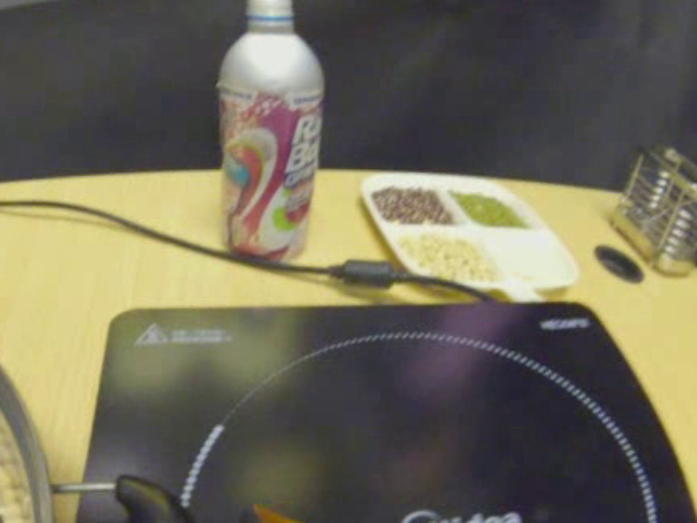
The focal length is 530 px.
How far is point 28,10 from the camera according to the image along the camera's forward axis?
41.2 cm

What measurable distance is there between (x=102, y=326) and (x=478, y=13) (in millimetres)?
556

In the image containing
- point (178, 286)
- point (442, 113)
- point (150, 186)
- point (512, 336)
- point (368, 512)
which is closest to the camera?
point (368, 512)

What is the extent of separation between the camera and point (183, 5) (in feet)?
1.522

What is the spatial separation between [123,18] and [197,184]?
8.98 inches

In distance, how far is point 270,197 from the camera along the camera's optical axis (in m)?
0.326

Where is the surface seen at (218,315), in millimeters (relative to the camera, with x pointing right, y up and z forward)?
(-59, -28, 230)

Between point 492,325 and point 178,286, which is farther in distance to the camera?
point 178,286

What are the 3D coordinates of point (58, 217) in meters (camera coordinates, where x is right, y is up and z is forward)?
(-0.230, 0.046, 0.372)

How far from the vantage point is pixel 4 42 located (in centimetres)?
41.9

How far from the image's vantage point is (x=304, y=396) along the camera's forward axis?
0.647ft

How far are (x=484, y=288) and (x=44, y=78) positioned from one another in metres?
0.482

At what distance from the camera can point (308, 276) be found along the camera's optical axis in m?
0.347

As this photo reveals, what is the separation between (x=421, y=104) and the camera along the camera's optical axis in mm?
595

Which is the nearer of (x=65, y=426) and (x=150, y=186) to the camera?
(x=65, y=426)

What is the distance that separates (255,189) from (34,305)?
6.55 inches

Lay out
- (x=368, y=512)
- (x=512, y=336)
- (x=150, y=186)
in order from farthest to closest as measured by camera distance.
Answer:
(x=150, y=186), (x=512, y=336), (x=368, y=512)

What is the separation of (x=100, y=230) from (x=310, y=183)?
0.552ft

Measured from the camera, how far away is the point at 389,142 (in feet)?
2.018

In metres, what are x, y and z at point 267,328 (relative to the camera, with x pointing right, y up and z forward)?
(-0.036, -0.034, 0.227)

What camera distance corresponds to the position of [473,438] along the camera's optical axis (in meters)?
0.196

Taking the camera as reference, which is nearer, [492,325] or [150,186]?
[492,325]

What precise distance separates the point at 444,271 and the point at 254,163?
14.8 centimetres
